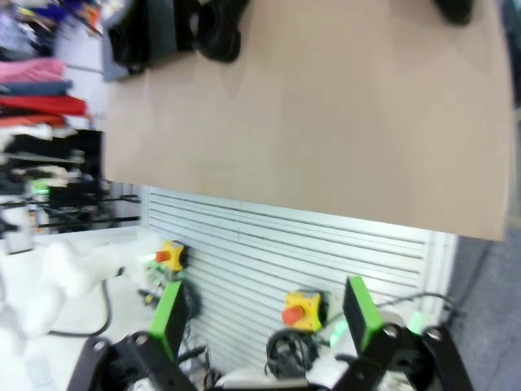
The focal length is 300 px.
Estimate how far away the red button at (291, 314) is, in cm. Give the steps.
Physical size ~ 4.9 cm
Endpoints: (282, 318), (304, 311)
Size in pixels = sqrt((304 - 282)**2 + (318 - 311)**2) = 23 px
Depth = focal length * physical size / size in pixels = 300 * 4.9 / 23 = 63.9 cm
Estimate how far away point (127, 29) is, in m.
0.622
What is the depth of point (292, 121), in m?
0.517
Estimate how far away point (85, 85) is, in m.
3.511
